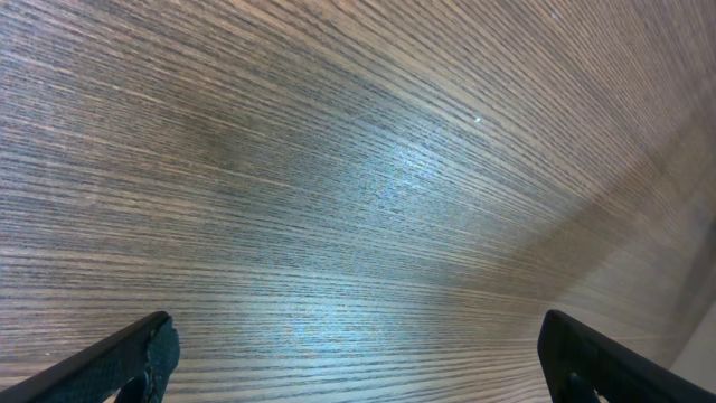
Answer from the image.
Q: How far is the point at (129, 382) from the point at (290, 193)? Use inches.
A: 2.9 inches
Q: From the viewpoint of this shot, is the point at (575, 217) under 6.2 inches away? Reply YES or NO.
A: NO
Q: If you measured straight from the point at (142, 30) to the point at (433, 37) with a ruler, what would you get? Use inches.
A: 3.9 inches
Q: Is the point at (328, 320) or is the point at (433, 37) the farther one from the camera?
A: the point at (328, 320)
